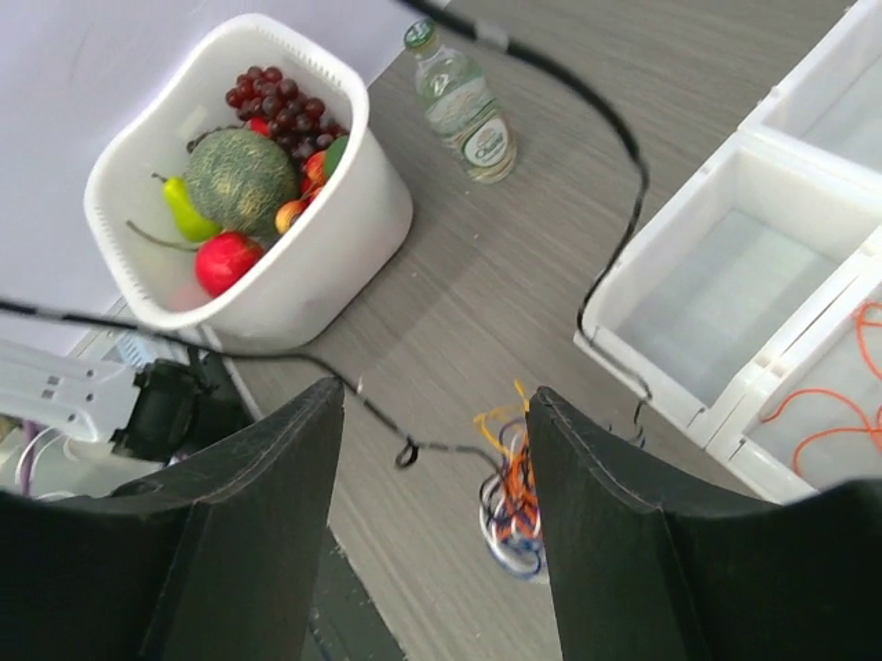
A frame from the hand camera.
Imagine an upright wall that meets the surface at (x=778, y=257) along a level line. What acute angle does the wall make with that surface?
89°

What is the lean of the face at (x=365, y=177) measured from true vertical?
15°

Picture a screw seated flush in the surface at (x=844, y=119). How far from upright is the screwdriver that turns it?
1°

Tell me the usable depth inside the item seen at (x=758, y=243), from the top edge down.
7.7 cm

